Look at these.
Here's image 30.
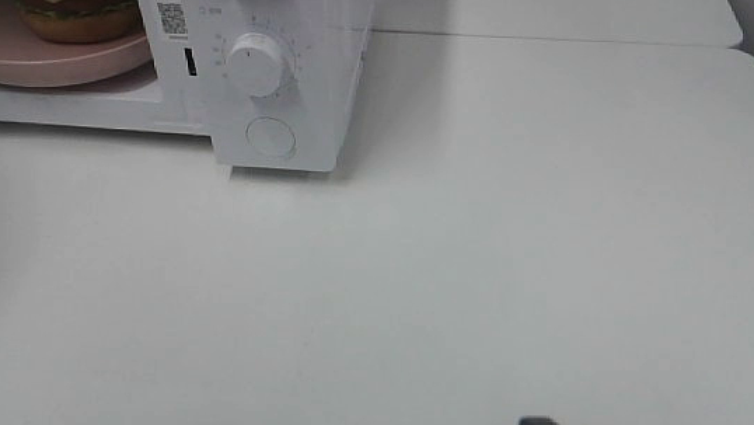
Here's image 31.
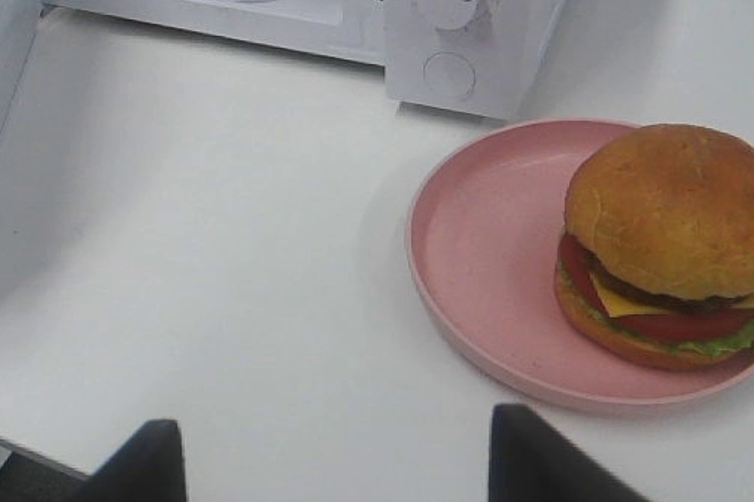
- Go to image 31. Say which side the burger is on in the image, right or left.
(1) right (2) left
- 1
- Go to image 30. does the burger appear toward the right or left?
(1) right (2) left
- 2
